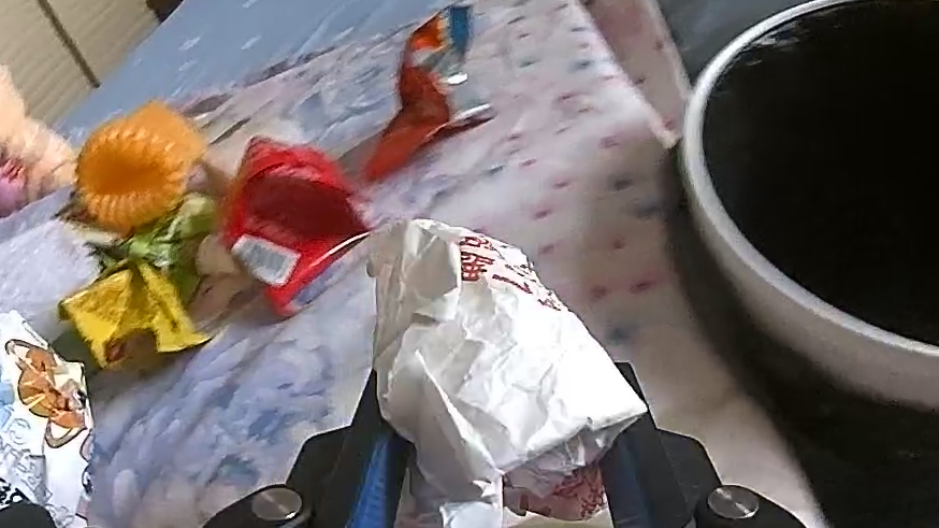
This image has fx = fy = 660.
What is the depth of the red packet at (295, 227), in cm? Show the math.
True size ≈ 5.8 cm
Opposite edges: (237, 174), (332, 262)
Apparent size = √((332 − 237)² + (262 − 174)²) = 129 px
Distance from the camera = focal length × true size ÷ apparent size = 660 × 5.8 ÷ 129 = 29.7 cm
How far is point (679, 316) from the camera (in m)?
0.20
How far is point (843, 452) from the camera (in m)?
0.15
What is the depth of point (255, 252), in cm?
27.6
